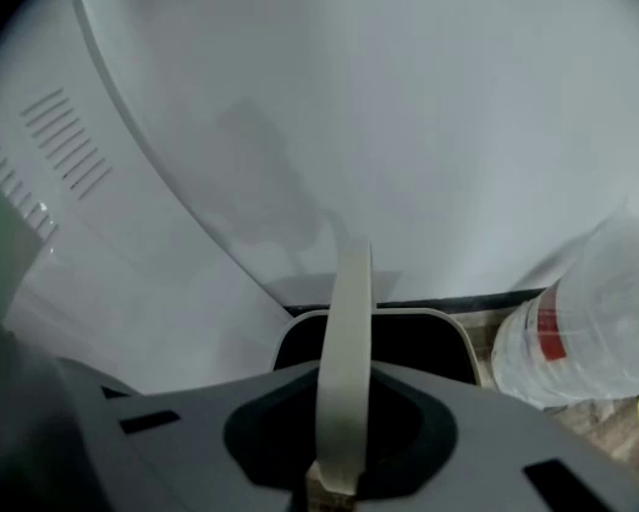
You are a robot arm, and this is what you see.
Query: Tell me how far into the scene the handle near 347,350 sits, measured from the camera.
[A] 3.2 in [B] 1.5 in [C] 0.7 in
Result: A
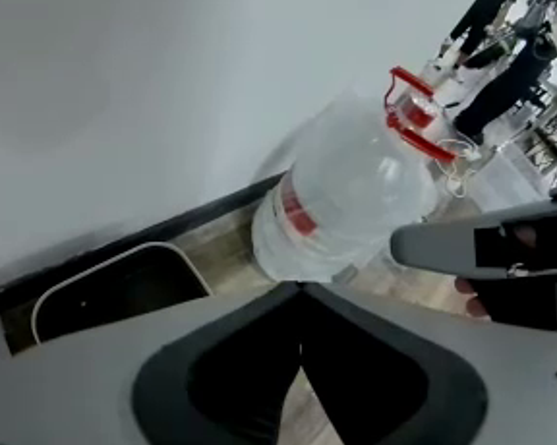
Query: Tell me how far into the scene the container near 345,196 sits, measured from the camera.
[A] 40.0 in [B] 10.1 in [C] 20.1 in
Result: C
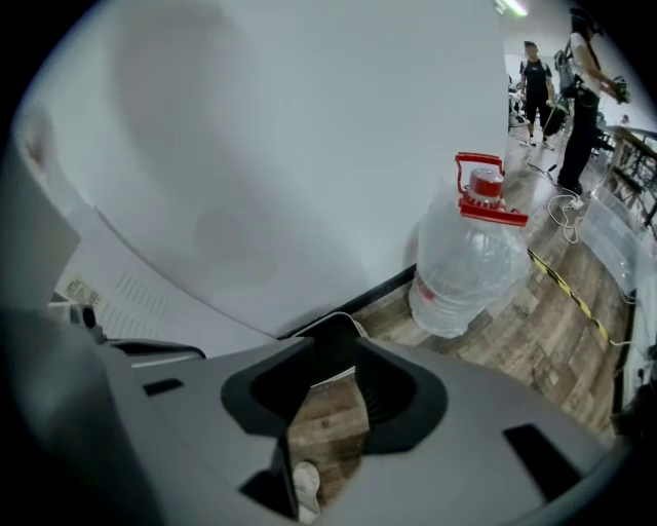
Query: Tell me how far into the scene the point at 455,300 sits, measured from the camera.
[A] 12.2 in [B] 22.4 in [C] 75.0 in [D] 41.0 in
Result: A
